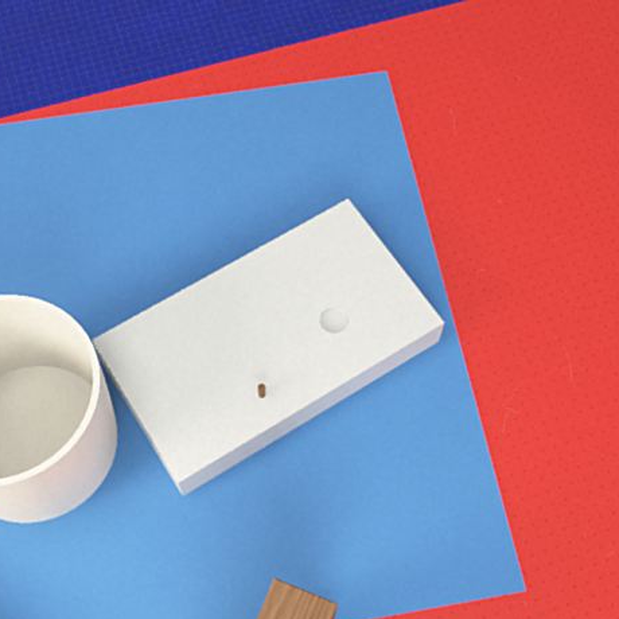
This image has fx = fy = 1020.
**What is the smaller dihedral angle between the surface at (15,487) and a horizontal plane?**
approximately 90°

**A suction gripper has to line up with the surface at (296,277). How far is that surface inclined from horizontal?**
approximately 0°

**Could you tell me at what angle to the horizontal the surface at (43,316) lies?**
approximately 88°

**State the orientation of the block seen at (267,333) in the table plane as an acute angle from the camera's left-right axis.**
approximately 33°

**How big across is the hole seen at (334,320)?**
approximately 2.0 centimeters

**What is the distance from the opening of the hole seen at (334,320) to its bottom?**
approximately 0.4 centimeters

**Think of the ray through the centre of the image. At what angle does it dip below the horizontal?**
approximately 64°

